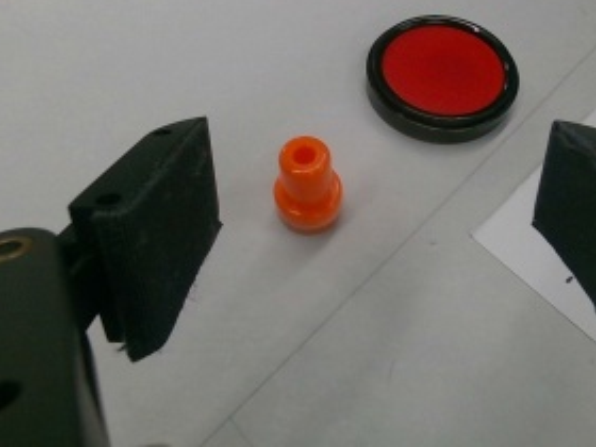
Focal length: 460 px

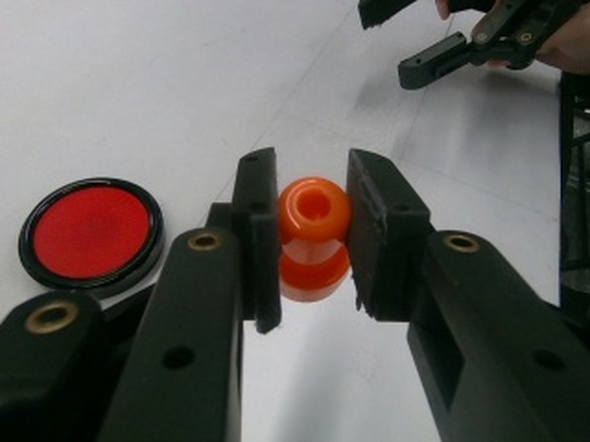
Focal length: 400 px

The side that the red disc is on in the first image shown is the right.
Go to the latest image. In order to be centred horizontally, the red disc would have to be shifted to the right.
